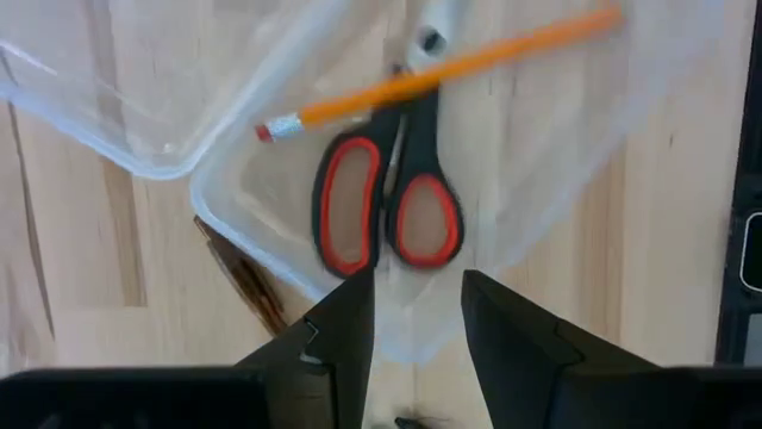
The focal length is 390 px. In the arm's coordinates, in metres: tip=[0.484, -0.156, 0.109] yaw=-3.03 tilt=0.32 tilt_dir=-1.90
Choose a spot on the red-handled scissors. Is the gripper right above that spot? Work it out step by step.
Red-handled scissors: at (387, 204)
Spot straight below the gripper: (380, 245)
Error right in the picture ≈ 0.003 m
Error up in the picture ≈ 0.021 m
Picture right, in the arm's axes = (cos(yaw), sin(yaw)) = (cos(-3.03), sin(-3.03)) = (-0.994, -0.111)
Picture up, in the arm's axes = (-sin(yaw), cos(yaw)) = (0.111, -0.994)
Move = error right · picture right + error up · picture up = 0.003 · (-0.994, -0.111) + 0.021 · (0.111, -0.994) = (-0.001, -0.021) m
New position = tip + move = (0.484, -0.156) + (-0.001, -0.021) = (0.483, -0.177) m
Length of the move = √((-0.001)² + (-0.021)²) = 0.021 m
Lined up (within 0.02 m)? 0.021 ≥ 0.02, so no
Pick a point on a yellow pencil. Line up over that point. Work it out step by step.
Yellow pencil: at (441, 72)
Spot straight below the gripper: (380, 245)
Error right in the picture ≈ 0.029 m
Error up in the picture ≈ 0.085 m
Picture right, in the arm's axes = (cos(yaw), sin(yaw)) = (cos(-3.03), sin(-3.03)) = (-0.994, -0.111)
Picture up, in the arm's axes = (-sin(yaw), cos(yaw)) = (0.111, -0.994)
Move = error right · picture right + error up · picture up = 0.029 · (-0.994, -0.111) + 0.085 · (0.111, -0.994) = (-0.019, -0.088) m
New position = tip + move = (0.484, -0.156) + (-0.019, -0.088) = (0.465, -0.244) m
Length of the move = √((-0.019)² + (-0.088)²) = 0.090 m
Lined up before moving (within 0.02 m)? 0.090 ≥ 0.02, so no
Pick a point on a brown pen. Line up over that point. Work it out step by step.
Brown pen: at (244, 280)
Spot straight below the gripper: (380, 245)
Error right in the picture ≈ -0.068 m
Error up in the picture ≈ -0.017 m
Picture right, in the arm's axes = (cos(yaw), sin(yaw)) = (cos(-3.03), sin(-3.03)) = (-0.994, -0.111)
Picture up, in the arm's axes = (-sin(yaw), cos(yaw)) = (0.111, -0.994)
Move = error right · picture right + error up · picture up = -0.068 · (-0.994, -0.111) + (-0.017) · (0.111, -0.994) = (0.066, 0.024) m
New position = tip + move = (0.484, -0.156) + (0.066, 0.024) = (0.550, -0.132) m
Length of the move = √(0.066² + 0.024²) = 0.070 m
Lined up before moving (within 0.02 m)? 0.070 ≥ 0.02, so no
